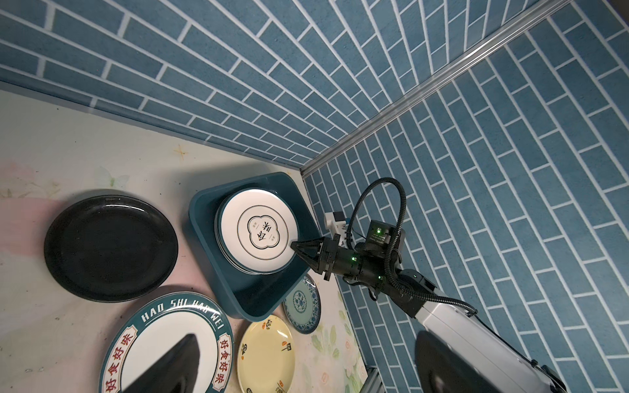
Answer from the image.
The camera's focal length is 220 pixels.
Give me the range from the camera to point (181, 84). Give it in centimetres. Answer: About 40.8 centimetres.
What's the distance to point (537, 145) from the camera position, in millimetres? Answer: About 541 millimetres.
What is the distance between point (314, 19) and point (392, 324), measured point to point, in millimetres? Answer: About 796 millimetres.
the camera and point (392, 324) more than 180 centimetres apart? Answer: No.
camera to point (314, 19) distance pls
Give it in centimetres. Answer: About 38.0 centimetres.
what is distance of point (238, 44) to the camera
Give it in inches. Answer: About 14.8 inches.
